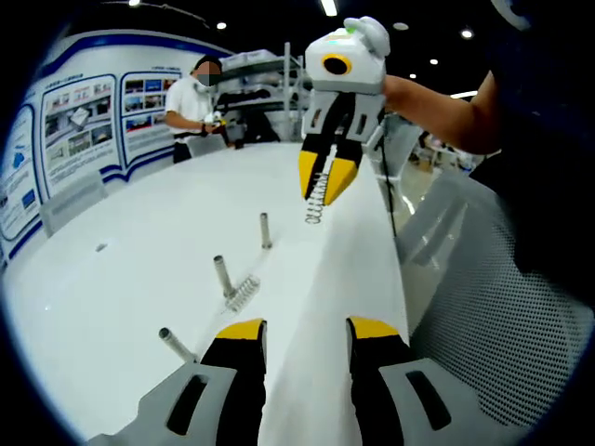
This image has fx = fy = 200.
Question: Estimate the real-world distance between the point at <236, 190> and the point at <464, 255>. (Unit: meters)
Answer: About 0.546 m apart.

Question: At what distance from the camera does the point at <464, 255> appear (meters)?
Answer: Close to 0.178 m.

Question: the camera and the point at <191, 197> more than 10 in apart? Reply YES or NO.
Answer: YES.

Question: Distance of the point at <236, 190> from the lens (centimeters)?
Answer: Close to 53.9 cm.

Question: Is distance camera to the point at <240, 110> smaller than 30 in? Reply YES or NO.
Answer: NO.

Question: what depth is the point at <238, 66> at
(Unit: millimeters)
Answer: It's about 1747 mm away.

